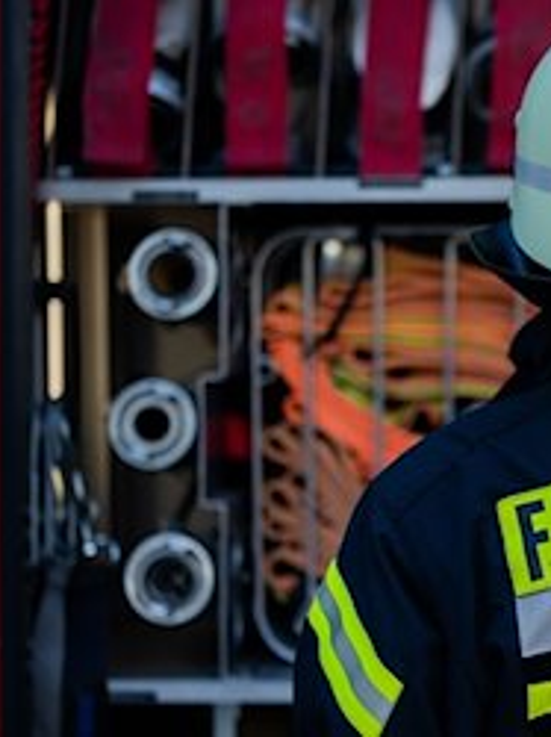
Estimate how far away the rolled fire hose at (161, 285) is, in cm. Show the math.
Edge pixels: (122, 274), (219, 274)
Actual size ≈ 12.9 cm
Size in pixels = 219 − 122 = 97 px
Focal length ≈ 3740 px
Distance from the camera = focal length × actual size ÷ size in pixels = 3740 × 12.9 ÷ 97 = 497.4 cm
